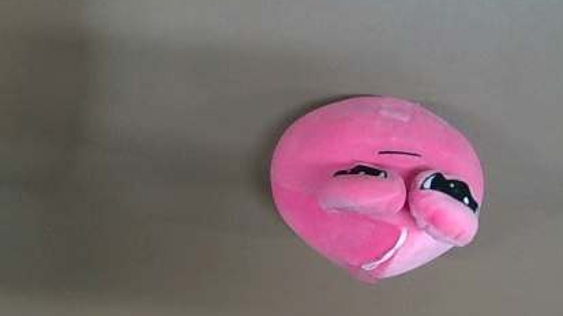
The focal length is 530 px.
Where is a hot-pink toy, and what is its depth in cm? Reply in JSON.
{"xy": [376, 179], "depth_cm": 35.8}
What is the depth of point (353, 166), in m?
0.41
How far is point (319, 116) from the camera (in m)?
0.46
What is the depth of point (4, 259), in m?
0.62
